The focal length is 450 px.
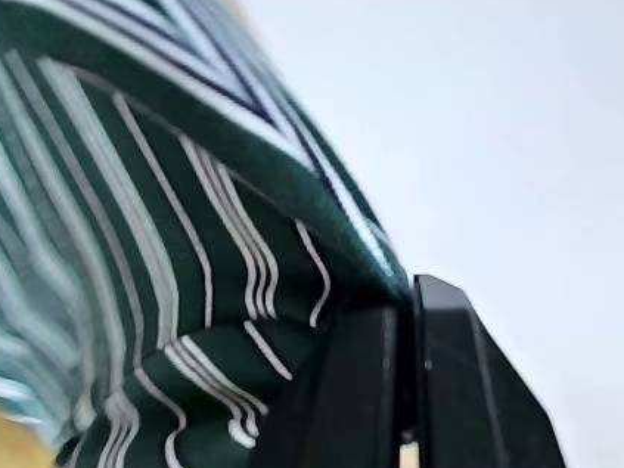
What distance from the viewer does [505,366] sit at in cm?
6.2

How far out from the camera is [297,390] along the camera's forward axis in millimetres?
66

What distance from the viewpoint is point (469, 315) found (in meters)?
0.070

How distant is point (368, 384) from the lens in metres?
0.063

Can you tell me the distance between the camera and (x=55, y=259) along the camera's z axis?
0.234 m

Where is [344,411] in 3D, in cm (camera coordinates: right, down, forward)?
(0.5, 2.5, 6.1)

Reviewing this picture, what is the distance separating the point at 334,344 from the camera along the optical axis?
0.068 metres

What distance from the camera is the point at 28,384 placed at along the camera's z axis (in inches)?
10.24

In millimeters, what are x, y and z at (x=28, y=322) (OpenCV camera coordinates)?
(-145, 46, 250)

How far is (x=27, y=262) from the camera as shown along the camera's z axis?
24.2 centimetres

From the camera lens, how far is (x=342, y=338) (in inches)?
2.72
